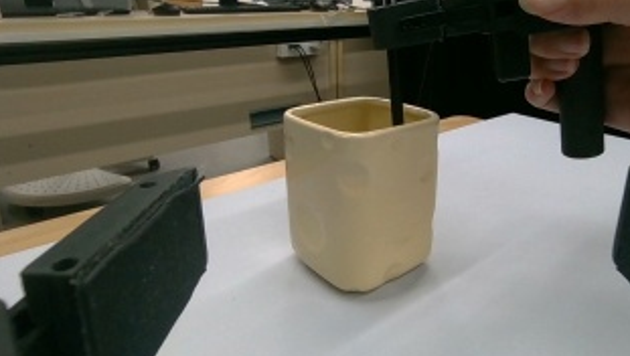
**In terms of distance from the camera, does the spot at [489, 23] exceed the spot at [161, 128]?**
no

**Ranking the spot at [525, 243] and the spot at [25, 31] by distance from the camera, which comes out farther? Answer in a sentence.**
It would be the spot at [25, 31].

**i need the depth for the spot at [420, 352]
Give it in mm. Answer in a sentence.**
It's 235 millimetres away.

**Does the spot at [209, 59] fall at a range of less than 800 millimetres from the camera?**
no

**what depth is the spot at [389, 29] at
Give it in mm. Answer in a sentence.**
The camera is 235 millimetres from the spot at [389, 29].

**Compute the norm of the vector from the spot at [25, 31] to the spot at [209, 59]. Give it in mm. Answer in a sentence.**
The distance is about 472 millimetres.

